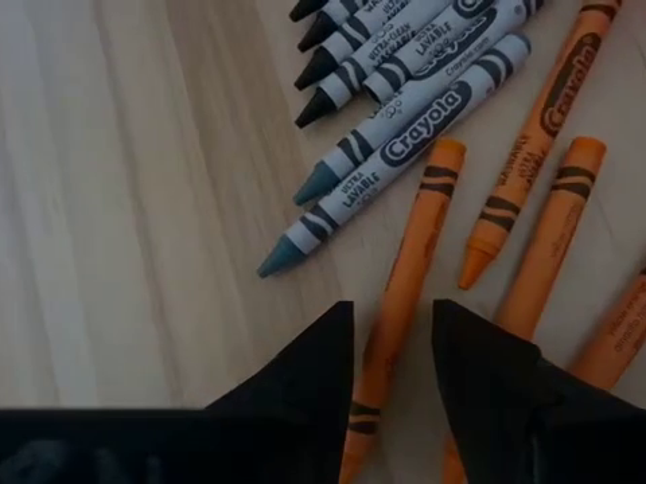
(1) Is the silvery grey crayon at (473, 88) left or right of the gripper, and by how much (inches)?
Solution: 0.7 in to the right
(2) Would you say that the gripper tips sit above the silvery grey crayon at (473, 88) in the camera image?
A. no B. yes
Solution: A.
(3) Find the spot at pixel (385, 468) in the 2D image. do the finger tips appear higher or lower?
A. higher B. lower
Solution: A.
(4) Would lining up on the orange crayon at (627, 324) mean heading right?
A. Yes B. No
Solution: A.
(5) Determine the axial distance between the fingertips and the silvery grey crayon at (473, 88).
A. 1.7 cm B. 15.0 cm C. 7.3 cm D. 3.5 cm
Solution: A.
